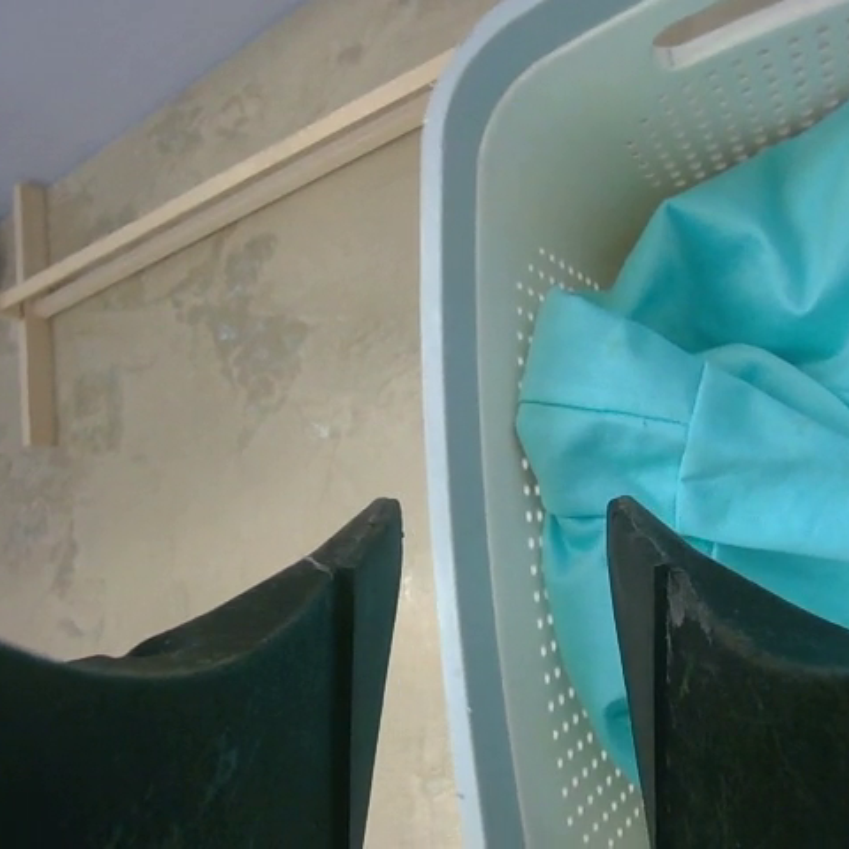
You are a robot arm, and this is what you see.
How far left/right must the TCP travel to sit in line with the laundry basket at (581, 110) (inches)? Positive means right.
1.2

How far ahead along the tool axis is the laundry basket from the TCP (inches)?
7.4

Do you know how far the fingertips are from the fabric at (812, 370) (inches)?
7.4

